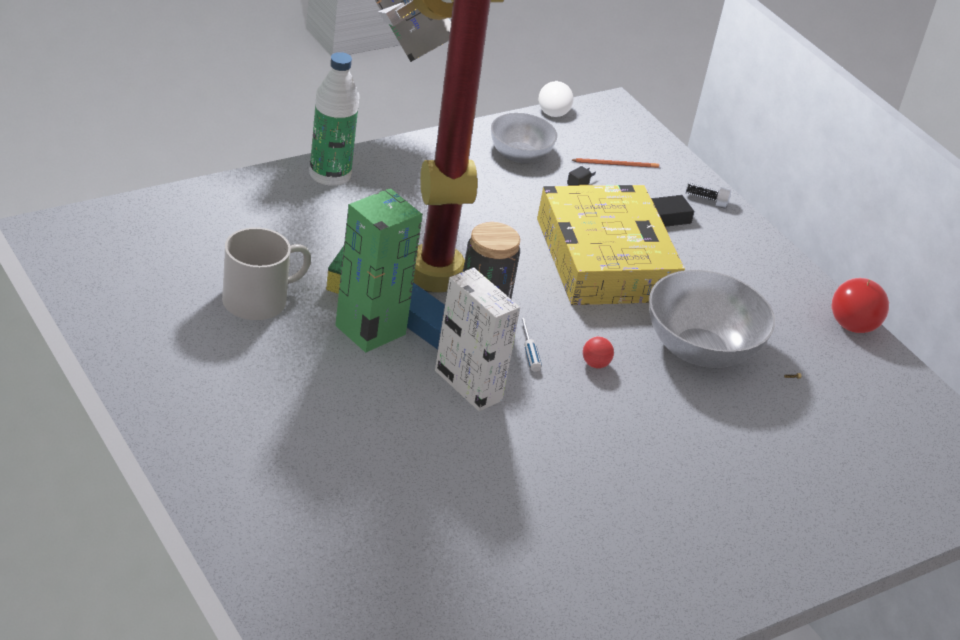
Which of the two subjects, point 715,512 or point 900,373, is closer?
point 715,512

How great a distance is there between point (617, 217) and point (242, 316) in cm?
57.3

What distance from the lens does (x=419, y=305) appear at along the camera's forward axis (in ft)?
7.488

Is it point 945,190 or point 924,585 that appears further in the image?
point 924,585

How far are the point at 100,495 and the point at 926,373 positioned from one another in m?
1.188

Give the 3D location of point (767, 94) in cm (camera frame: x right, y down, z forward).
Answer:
(48.5, -38.0, 284.5)

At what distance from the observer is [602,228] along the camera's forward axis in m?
2.430

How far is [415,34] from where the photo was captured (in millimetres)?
2444

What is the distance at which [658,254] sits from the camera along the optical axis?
239.9 cm

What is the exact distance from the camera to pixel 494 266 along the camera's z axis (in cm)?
223.3

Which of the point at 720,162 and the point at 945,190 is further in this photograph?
the point at 720,162

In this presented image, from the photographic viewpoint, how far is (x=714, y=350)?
2.239 metres

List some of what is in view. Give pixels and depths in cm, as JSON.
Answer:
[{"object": "bottle", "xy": [334, 124], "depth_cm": 245.7}]

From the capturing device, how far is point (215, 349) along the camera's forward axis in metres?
2.207

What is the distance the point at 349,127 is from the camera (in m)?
2.470

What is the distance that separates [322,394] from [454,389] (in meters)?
0.174

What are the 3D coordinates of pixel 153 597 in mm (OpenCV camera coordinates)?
(-330, 281, 1707)

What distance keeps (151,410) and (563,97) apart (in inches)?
37.39
